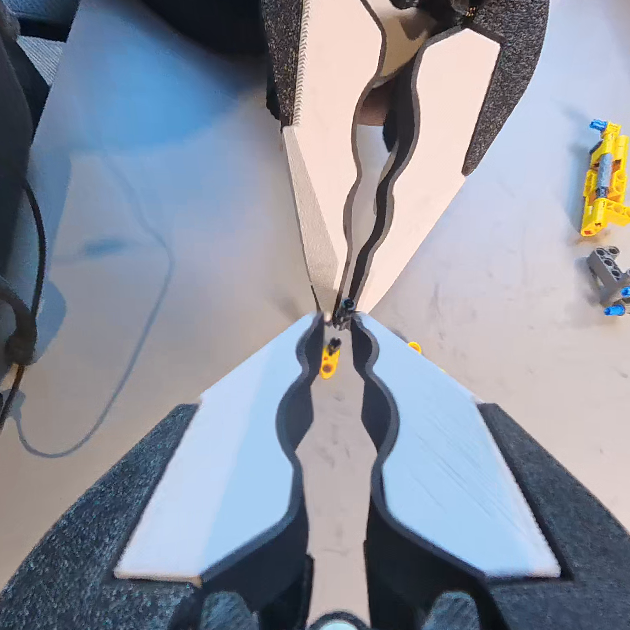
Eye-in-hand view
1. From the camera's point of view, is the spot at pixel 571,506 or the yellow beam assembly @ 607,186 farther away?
the yellow beam assembly @ 607,186
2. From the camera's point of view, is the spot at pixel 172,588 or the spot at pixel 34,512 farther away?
the spot at pixel 34,512
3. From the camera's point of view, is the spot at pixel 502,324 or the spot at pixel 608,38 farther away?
the spot at pixel 608,38
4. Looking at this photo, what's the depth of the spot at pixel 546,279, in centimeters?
24.2 centimetres
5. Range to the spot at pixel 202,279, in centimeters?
22.5 centimetres
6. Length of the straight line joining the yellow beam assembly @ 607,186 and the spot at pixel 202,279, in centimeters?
22.8 centimetres
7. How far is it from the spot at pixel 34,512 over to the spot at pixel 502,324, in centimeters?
23.3 centimetres
